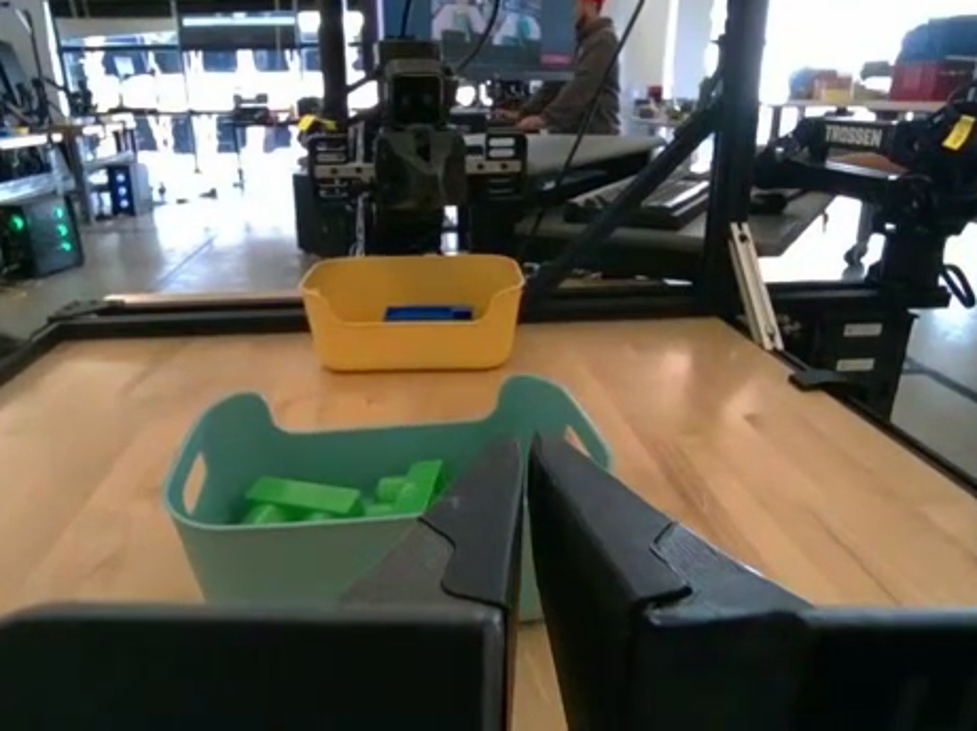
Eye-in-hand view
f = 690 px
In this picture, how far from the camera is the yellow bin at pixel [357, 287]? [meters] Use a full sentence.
Seen from the camera, the yellow bin at pixel [357, 287] lies at a depth of 0.694 m.
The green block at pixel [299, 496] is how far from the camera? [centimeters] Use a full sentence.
The camera sees the green block at pixel [299, 496] at a depth of 35.4 cm.
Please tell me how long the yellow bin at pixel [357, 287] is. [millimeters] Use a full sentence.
The longest visible dimension of the yellow bin at pixel [357, 287] is 189 mm.
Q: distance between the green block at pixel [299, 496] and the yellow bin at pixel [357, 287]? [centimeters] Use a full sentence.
The estimated distance from the yellow bin at pixel [357, 287] to the green block at pixel [299, 496] is 36.9 cm.
